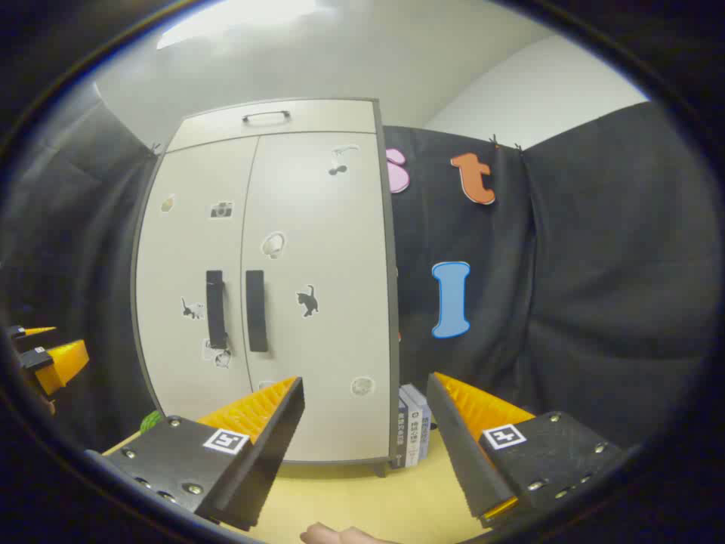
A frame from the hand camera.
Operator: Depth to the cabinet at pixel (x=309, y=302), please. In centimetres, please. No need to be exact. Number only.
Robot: 39
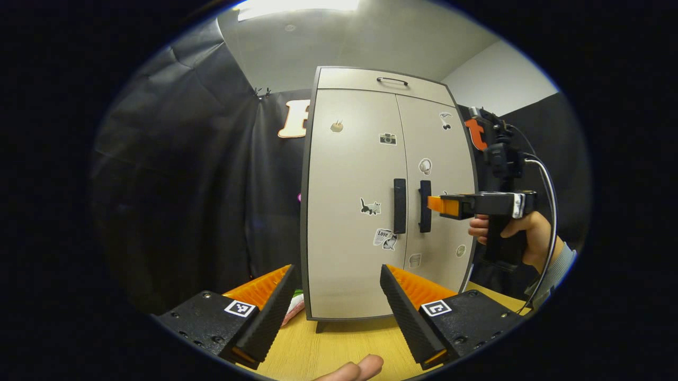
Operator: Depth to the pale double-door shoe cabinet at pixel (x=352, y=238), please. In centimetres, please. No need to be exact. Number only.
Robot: 38
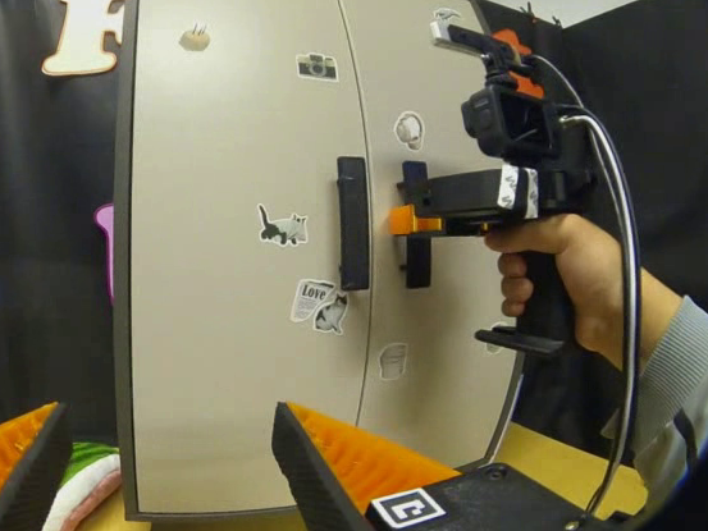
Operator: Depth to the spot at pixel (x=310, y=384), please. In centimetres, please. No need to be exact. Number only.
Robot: 43
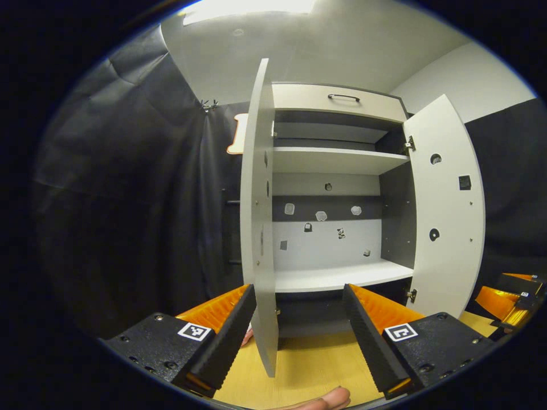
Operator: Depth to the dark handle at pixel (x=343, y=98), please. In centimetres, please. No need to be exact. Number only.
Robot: 48
